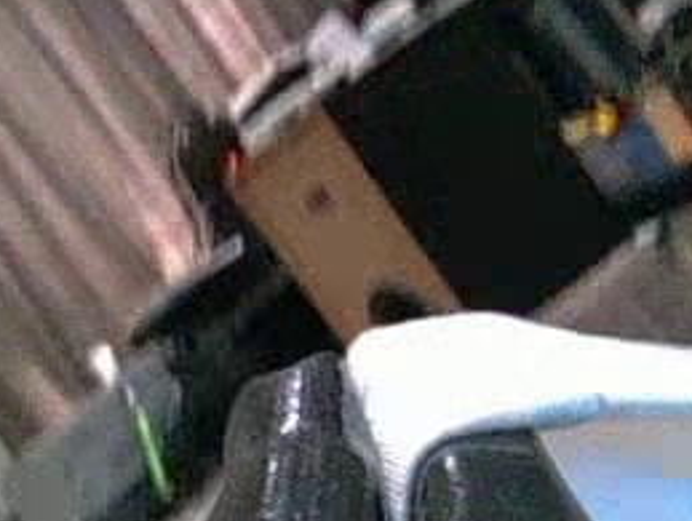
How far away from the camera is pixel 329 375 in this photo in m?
0.09

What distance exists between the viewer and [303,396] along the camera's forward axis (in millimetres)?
85

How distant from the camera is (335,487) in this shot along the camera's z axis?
0.07 metres

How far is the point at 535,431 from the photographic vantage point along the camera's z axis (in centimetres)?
8.4

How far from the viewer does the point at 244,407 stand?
8.9cm
